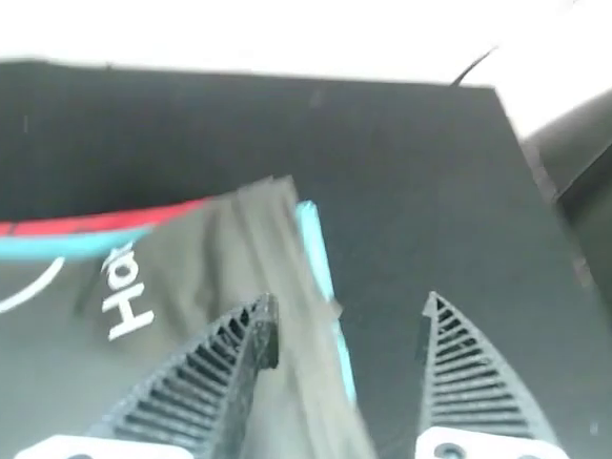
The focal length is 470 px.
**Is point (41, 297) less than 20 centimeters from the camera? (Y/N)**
N

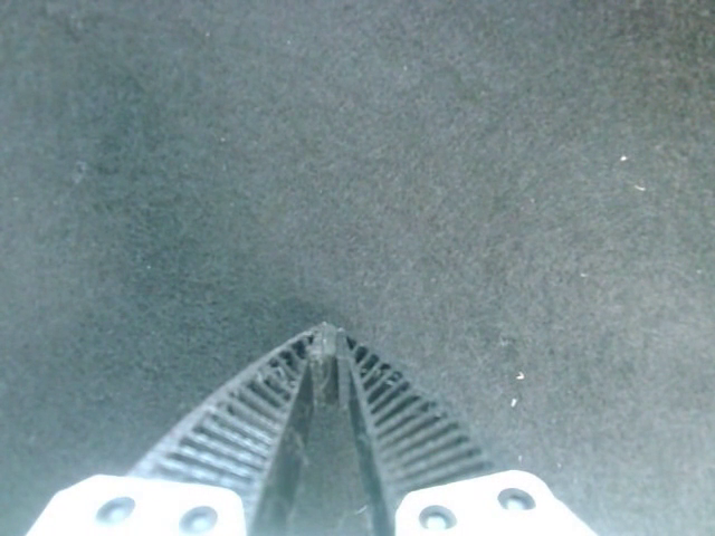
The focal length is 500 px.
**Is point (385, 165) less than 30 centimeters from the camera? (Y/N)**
Y

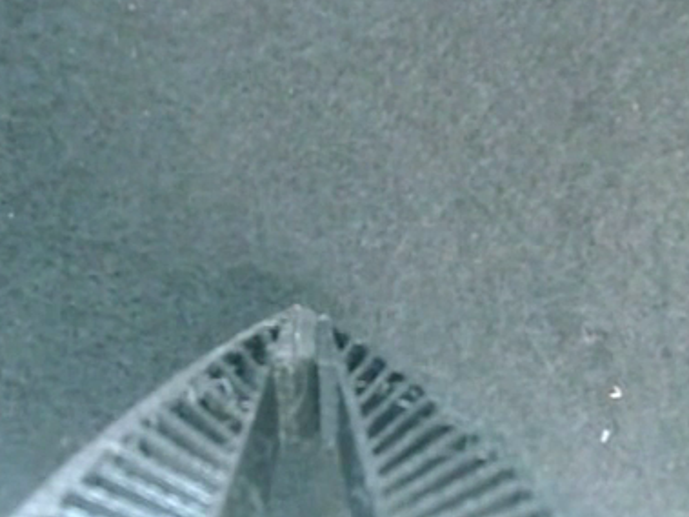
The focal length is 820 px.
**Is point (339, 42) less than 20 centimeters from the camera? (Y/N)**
Y

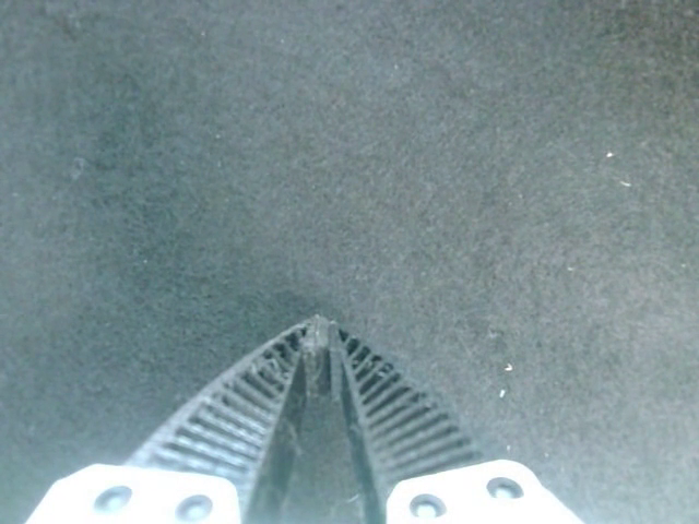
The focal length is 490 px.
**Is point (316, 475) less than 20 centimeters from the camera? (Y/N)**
Y

